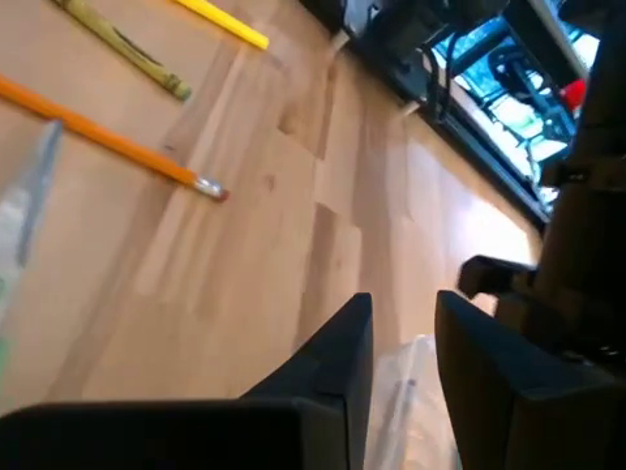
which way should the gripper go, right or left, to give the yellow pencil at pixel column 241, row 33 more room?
right
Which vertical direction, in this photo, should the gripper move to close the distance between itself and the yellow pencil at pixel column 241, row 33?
up
